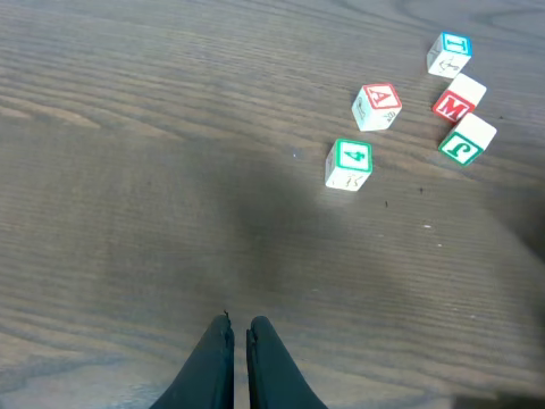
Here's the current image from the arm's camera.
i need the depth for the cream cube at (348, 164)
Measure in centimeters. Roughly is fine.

around 30 cm

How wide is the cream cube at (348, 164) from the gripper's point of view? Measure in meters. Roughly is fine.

around 0.04 m

